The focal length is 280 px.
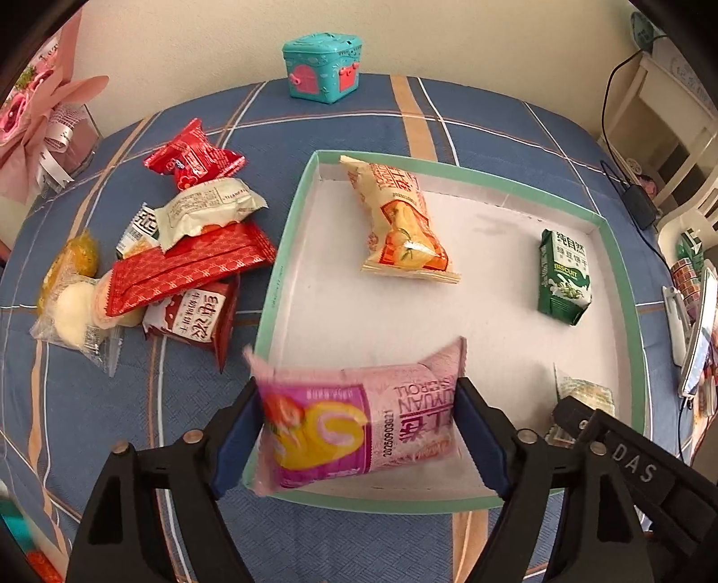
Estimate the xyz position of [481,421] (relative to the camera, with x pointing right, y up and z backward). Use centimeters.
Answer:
(4.1, -3.8, -8.0)

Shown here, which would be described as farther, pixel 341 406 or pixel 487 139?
pixel 487 139

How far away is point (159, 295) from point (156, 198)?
158 millimetres

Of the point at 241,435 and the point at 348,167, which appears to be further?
the point at 348,167

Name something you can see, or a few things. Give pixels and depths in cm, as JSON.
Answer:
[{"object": "green-and-white biscuit pack", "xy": [562, 278], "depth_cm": 15.7}, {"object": "yellow-orange cracker packet", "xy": [404, 220], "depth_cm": 14.8}, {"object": "pink swiss-roll packet", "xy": [359, 425], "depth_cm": 8.9}]

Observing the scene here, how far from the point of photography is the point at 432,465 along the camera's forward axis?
14.0 cm

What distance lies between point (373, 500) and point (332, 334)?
3.93 inches

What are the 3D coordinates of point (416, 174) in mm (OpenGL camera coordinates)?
(46, 107, -198)

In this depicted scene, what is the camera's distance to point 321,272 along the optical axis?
0.596 ft

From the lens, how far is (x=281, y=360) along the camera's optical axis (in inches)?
6.28

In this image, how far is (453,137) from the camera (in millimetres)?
240

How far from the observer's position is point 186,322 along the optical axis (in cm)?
14.5

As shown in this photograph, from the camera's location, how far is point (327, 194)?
206 millimetres

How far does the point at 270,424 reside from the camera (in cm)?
9.0

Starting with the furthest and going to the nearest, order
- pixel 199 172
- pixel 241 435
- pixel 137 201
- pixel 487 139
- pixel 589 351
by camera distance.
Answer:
1. pixel 487 139
2. pixel 137 201
3. pixel 199 172
4. pixel 589 351
5. pixel 241 435

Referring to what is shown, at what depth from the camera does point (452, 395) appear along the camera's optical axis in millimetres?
102

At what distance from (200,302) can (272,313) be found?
0.050 metres

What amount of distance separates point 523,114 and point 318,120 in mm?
329
